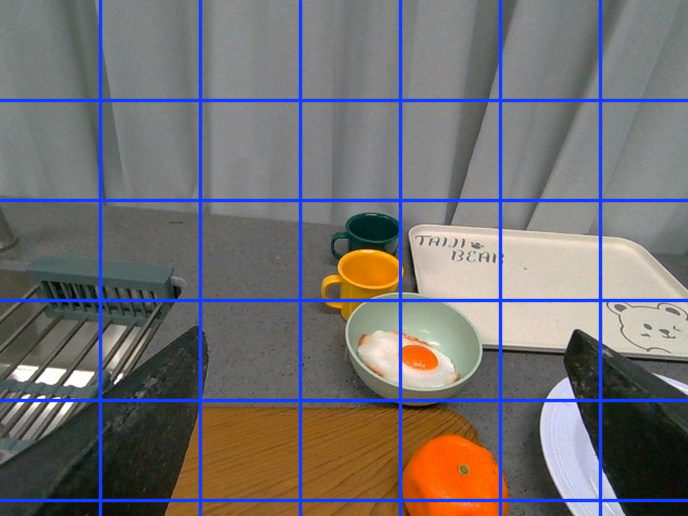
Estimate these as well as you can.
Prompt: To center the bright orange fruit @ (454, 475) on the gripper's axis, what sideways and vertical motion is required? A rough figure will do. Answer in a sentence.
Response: Slide 7 centimeters to the right and 20 centimeters down.

